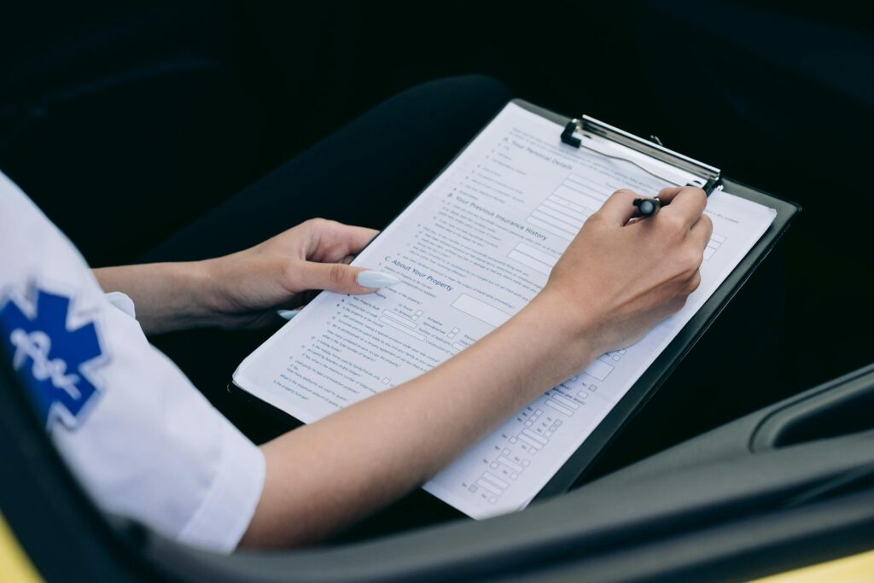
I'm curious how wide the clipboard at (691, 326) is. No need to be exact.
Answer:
207 mm.
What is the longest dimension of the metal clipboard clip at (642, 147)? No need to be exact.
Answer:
121 mm.
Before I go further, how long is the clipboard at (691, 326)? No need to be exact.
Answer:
295 mm.
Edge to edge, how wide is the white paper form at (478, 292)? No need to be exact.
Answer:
204 mm.
